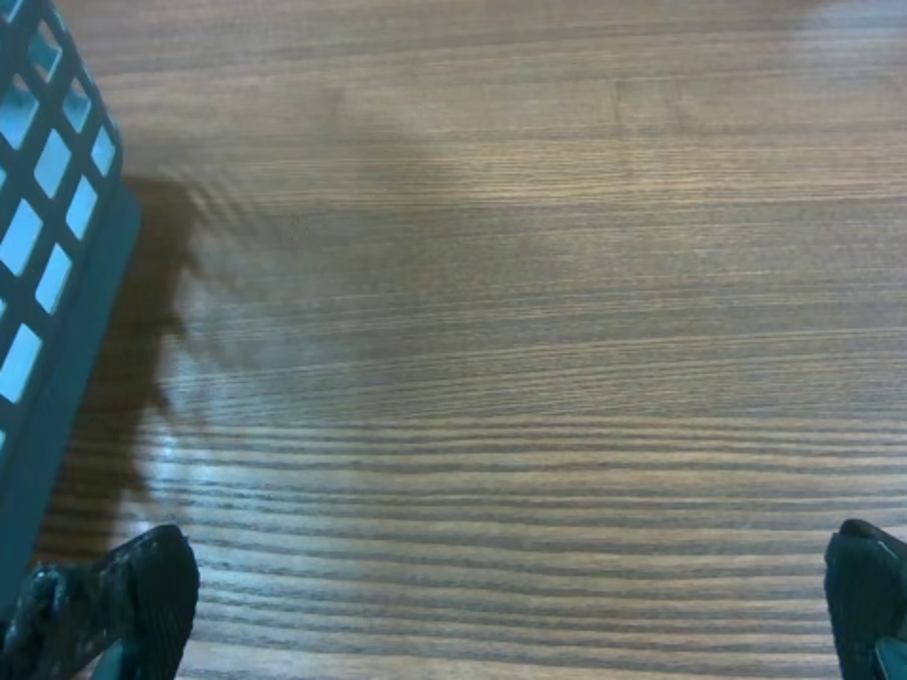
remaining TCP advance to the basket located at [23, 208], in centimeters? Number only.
13.7
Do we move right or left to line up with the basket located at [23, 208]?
left
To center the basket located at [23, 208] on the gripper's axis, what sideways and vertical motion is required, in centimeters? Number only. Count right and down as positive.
-16.9, -2.1
